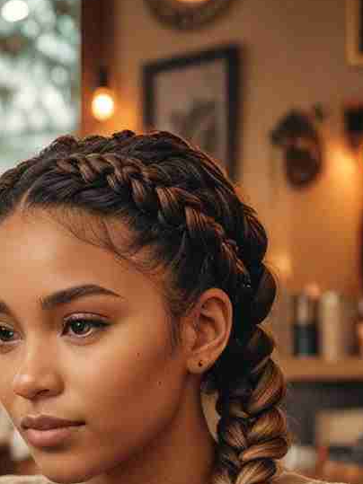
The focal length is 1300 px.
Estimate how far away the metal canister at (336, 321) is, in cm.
441.0
